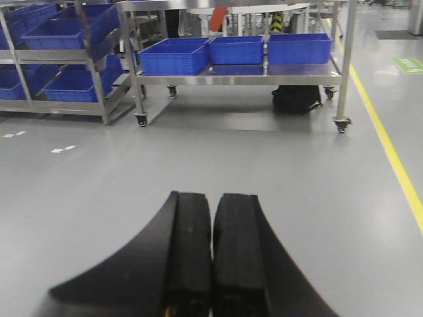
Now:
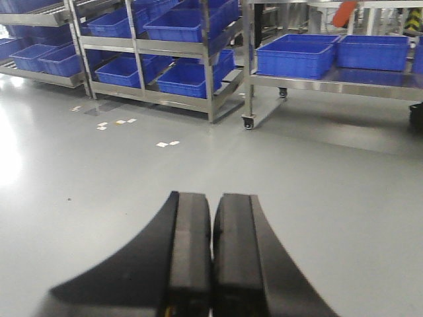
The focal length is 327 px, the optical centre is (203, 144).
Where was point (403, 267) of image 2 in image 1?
[268, 210]
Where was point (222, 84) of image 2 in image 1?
[112, 88]
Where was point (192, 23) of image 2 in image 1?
[72, 31]
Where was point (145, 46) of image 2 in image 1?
[25, 56]
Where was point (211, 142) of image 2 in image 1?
[108, 143]
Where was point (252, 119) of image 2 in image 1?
[144, 117]
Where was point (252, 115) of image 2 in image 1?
[144, 112]
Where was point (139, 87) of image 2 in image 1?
[24, 98]
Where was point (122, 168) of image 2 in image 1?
[17, 179]
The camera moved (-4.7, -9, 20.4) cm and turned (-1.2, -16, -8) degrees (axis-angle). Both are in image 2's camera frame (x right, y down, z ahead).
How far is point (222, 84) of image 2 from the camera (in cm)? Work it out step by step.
Match in image 1: (112, 88)
Lens distortion: small
Corrected for the turn = (112, 88) rotated by (1.2, 16, 8) degrees = (214, 77)
Shift in x = 214 - 222 = -8 px, too small to triangulate
Estimated depth ~ 257.8 cm
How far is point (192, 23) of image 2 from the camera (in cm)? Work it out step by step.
Match in image 1: (72, 31)
Lens distortion: small
Corrected for the turn = (72, 31) rotated by (1.2, 16, 8) degrees = (185, 20)
Shift in x = 185 - 192 = -7 px, too small to triangulate
Estimated depth ~ 247.6 cm
